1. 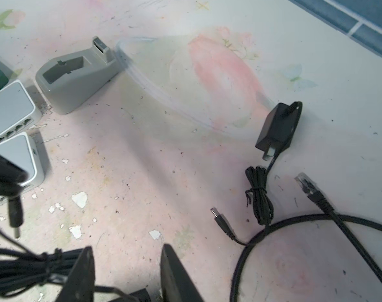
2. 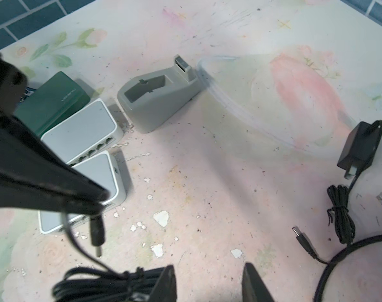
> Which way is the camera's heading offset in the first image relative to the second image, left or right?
Right.
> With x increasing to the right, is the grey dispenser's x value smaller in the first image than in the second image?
Yes.
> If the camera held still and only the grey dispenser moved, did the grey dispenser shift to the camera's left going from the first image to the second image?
No.
